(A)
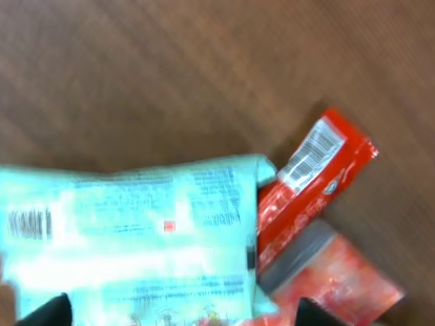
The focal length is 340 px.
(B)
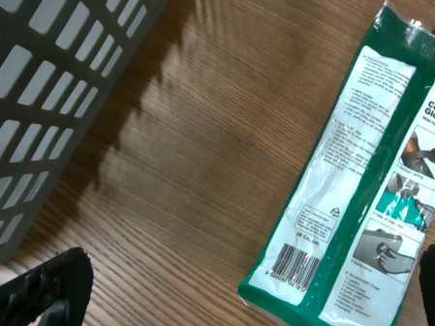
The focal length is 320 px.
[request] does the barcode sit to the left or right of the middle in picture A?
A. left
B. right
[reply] B. right
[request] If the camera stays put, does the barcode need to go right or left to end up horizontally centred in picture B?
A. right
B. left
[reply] B. left
